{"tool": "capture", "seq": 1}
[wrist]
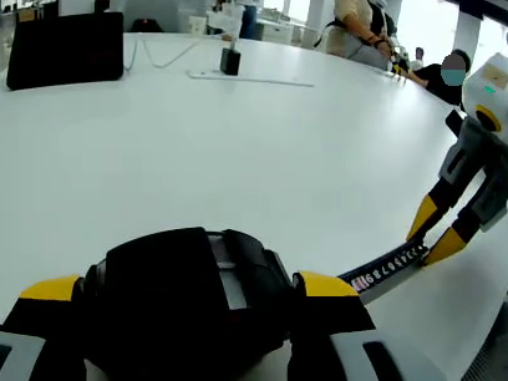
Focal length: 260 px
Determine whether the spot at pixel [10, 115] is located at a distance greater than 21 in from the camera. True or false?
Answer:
false
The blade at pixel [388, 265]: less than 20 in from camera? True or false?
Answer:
true
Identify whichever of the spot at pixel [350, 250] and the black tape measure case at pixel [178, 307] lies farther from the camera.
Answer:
spot at pixel [350, 250]
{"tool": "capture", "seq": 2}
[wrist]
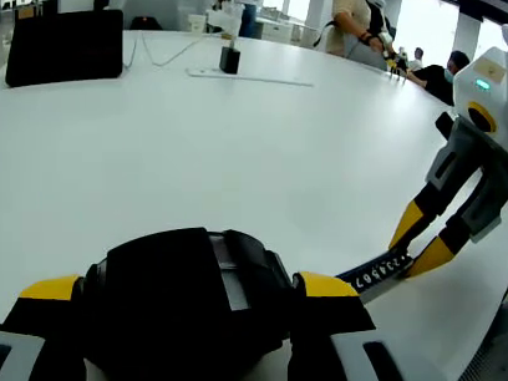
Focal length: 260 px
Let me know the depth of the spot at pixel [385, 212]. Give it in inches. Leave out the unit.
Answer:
10.9
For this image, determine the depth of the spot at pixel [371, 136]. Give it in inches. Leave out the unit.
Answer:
17.6
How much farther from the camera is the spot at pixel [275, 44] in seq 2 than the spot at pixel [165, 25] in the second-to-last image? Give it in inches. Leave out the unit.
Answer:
5.9
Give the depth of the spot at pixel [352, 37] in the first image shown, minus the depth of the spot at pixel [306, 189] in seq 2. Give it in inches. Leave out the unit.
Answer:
41.1
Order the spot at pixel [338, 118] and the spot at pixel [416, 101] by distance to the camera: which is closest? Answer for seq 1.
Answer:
spot at pixel [338, 118]
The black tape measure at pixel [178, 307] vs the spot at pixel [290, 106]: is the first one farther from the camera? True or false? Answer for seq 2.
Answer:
false
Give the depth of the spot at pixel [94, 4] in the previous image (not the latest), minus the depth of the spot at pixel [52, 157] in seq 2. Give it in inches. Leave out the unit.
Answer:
116.4
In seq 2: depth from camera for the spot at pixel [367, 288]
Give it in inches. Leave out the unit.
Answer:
6.8
